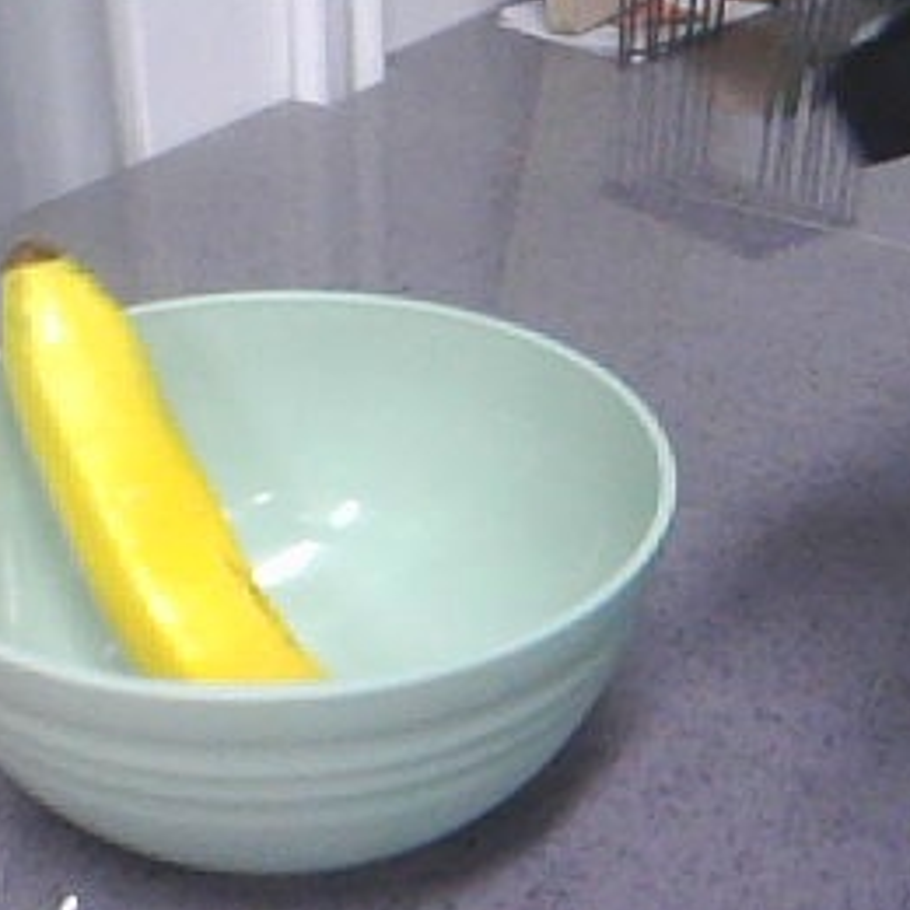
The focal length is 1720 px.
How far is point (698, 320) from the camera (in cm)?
70.9
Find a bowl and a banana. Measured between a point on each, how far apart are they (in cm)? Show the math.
Bowl: pixel (449, 491), depth ≈ 50.6 cm
Banana: pixel (183, 603), depth ≈ 43.7 cm
Difference in the image plane ≈ 7.9 cm
Depth difference = 50.6 - 43.7 = 6.9 cm
Total distance = sqrt(difference in the image plane^2 + depth difference^2) = sqrt(7.9^2 + 6.9^2) = 10.5 cm
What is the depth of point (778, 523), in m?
0.58
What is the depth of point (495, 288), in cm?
73.6
